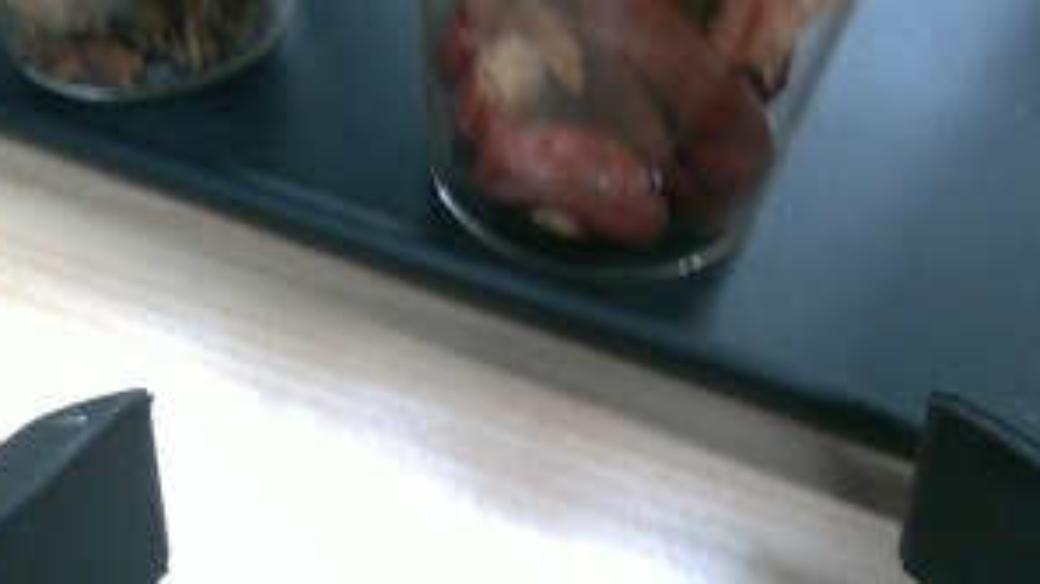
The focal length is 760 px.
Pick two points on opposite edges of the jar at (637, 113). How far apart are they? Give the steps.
Real size ~ 5.8 cm
Opposite edges: (428, 113), (796, 113)
Apparent size = 796 - 428 = 368 px
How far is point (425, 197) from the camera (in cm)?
13.8
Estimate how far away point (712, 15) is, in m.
0.096
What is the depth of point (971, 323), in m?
0.126
